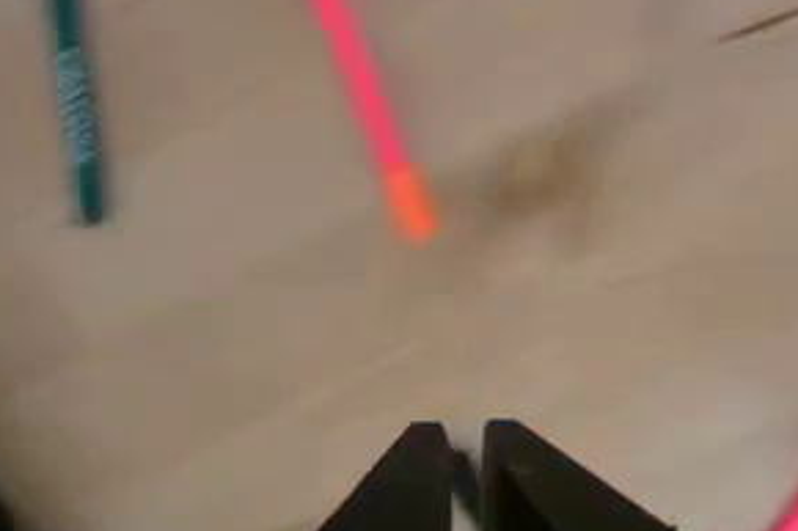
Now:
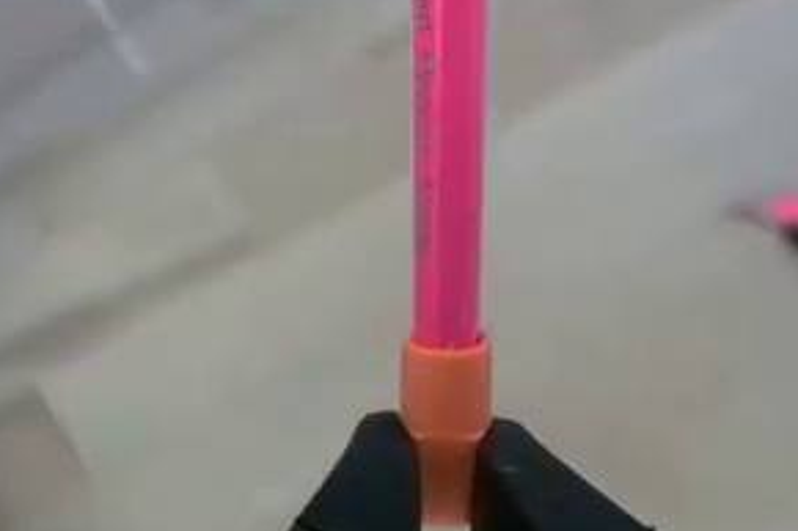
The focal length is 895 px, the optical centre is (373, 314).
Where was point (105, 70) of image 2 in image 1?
out of view
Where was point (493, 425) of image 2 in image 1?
on the gripper
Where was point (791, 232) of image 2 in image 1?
out of view
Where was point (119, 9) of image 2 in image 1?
out of view
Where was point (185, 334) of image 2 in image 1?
out of view
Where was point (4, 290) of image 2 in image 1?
out of view
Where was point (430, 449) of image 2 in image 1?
on the gripper
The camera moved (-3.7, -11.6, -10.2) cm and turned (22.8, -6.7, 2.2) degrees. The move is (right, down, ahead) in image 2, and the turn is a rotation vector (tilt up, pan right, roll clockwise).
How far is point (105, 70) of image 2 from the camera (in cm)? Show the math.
Match in image 1: out of view, so can't triangulate
Estimated depth ~ 35.7 cm
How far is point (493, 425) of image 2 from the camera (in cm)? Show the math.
Match in image 1: it moves with the camera, so can't triangulate
Estimated depth ~ 10.0 cm
